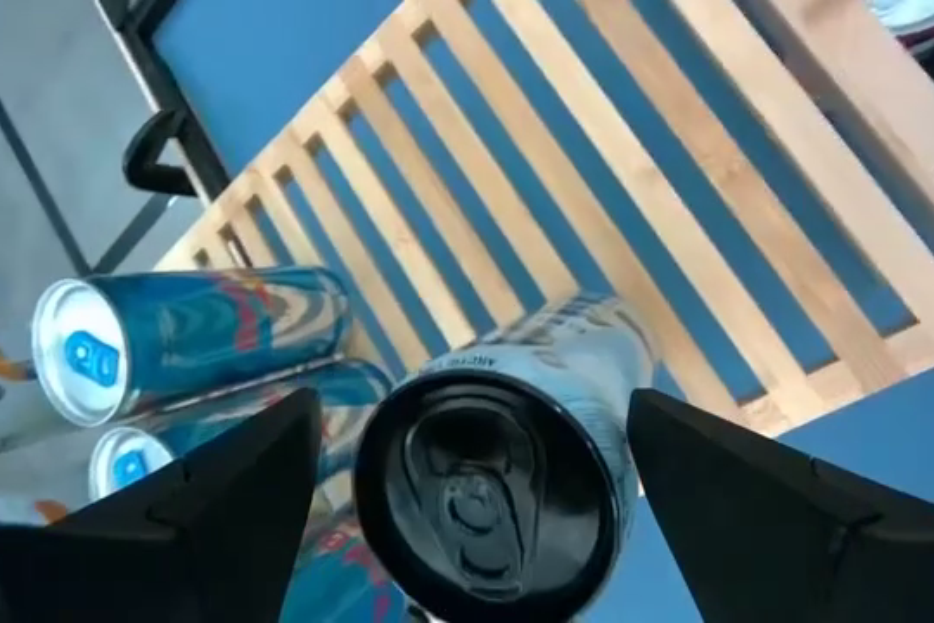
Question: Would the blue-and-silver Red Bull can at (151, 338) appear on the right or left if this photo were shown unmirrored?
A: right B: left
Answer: B

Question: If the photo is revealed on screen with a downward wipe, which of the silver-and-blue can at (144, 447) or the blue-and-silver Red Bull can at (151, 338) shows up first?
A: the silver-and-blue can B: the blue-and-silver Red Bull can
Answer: B

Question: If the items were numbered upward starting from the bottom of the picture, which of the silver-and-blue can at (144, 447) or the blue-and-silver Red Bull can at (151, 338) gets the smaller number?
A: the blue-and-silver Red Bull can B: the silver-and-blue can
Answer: B

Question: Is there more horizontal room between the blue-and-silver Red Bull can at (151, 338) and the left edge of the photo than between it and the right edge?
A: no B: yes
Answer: A

